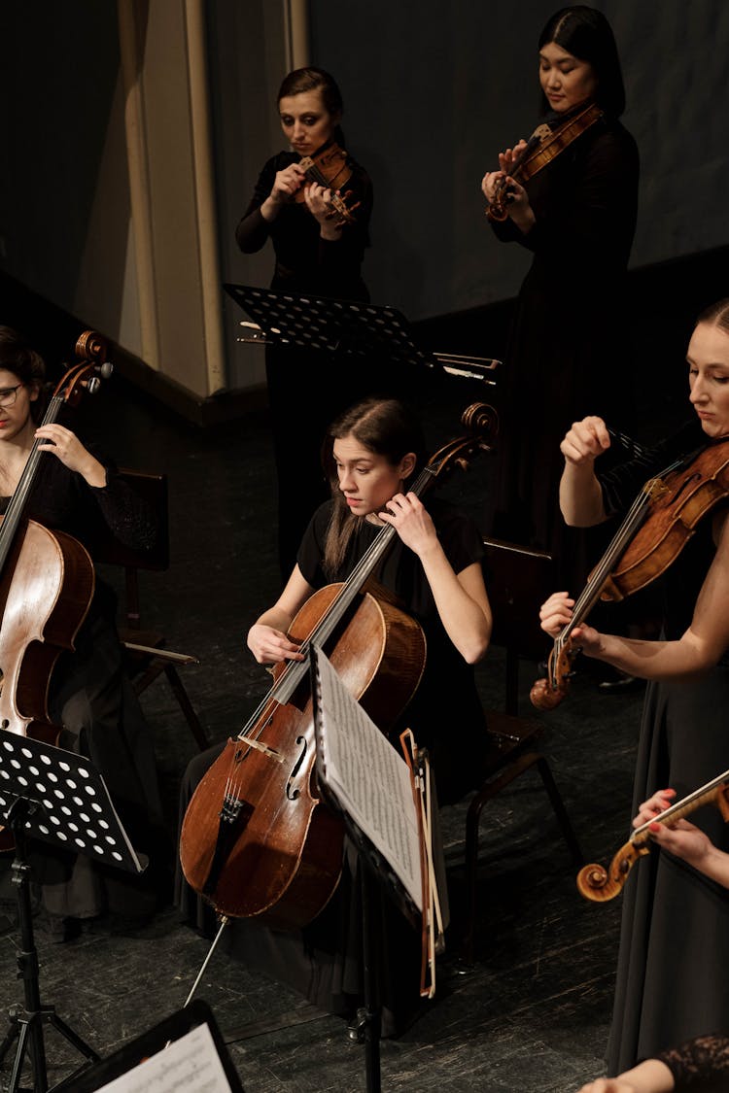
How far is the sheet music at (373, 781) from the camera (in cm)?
440.2
